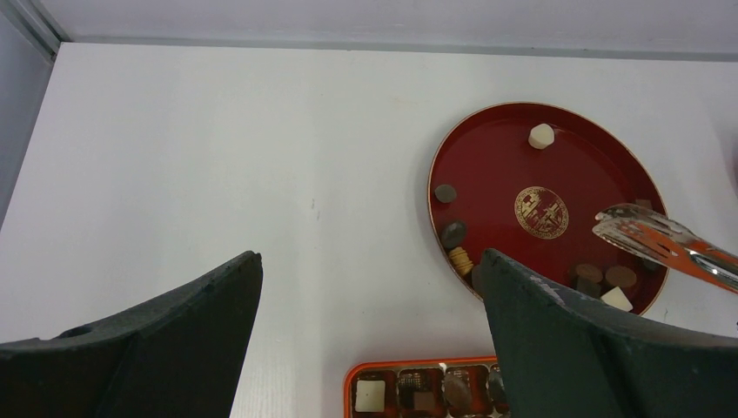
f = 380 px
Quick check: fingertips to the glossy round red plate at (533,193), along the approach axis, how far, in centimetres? 23.6 centimetres
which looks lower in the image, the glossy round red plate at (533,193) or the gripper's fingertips the gripper's fingertips
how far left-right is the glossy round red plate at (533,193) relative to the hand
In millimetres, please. 205 millimetres to the right
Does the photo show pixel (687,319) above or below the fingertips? below
